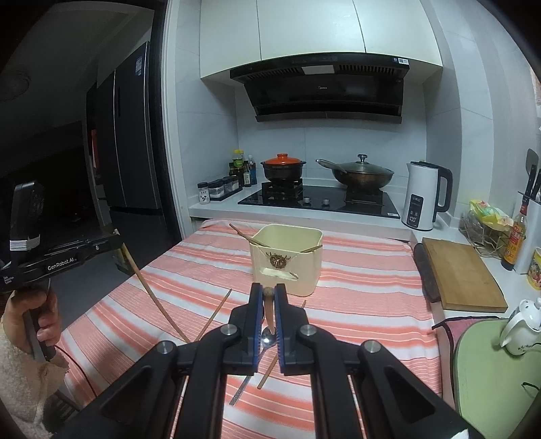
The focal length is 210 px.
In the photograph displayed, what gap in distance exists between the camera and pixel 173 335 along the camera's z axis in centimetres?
38.8

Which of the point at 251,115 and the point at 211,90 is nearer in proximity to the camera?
the point at 211,90

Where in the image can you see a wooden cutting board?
(463, 274)

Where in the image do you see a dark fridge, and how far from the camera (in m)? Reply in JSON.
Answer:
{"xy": [125, 142], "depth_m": 1.000}

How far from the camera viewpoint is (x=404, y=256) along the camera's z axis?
57.5 cm

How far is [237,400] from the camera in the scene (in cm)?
25.7

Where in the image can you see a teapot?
(521,324)

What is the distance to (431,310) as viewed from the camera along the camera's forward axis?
352 millimetres

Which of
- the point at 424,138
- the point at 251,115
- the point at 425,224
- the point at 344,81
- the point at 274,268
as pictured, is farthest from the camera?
the point at 251,115

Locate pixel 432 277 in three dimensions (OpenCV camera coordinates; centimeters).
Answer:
(41.3, 11.1, 38.8)

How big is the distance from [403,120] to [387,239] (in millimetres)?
823

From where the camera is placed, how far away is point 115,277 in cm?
182.3

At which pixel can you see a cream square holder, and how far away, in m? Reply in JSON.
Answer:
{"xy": [287, 260], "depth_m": 0.459}

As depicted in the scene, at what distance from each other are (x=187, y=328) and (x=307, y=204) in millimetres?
735

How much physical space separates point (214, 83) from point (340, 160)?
947mm

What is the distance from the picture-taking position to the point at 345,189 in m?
1.16

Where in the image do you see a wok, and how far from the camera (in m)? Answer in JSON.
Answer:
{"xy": [363, 174], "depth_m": 0.804}

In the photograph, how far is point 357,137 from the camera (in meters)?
1.09

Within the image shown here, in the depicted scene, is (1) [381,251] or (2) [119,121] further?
(2) [119,121]

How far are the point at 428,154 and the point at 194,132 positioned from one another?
135.4 cm

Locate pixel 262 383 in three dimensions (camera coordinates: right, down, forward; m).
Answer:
(-0.007, 0.258, 0.288)

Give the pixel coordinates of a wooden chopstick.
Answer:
(269, 311)

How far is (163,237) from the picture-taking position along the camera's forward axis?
3.720 feet
